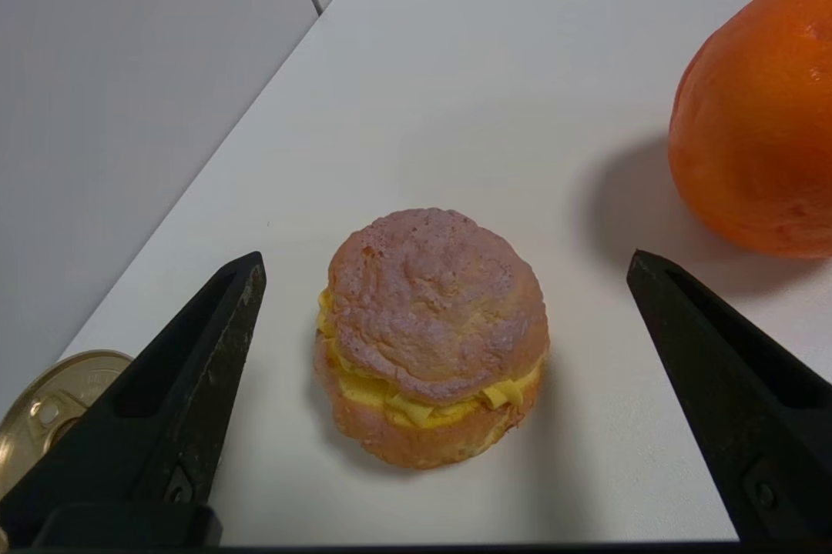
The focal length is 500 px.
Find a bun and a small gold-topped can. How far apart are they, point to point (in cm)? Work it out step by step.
Bun: at (431, 338), depth ≈ 12.7 cm
Small gold-topped can: at (31, 415), depth ≈ 16.8 cm
Offset in the image plane ≈ 13.8 cm
Depth offset = 16.8 − 12.7 = 4.1 cm
Total distance = √(offset in the image plane² + depth offset²) = √(13.8² + 4.1²) = 14.4 cm
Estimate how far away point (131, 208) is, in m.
0.230
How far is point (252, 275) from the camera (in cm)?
11.4
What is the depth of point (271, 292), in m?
0.216
